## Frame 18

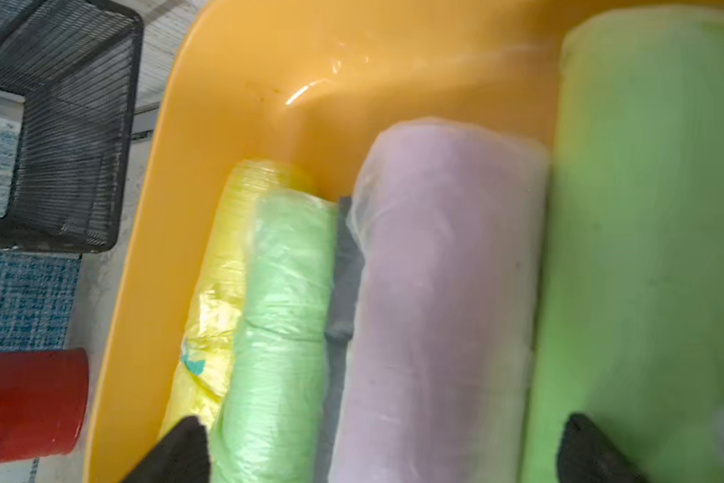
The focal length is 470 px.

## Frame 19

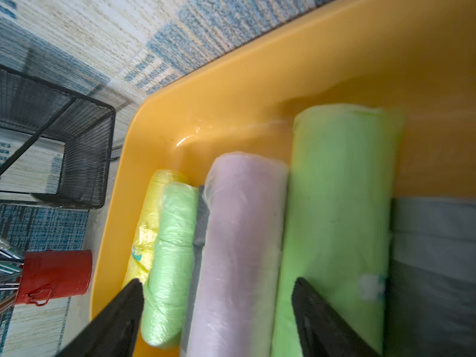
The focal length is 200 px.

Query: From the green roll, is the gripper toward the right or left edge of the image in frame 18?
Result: left
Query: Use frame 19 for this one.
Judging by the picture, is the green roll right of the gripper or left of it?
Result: right
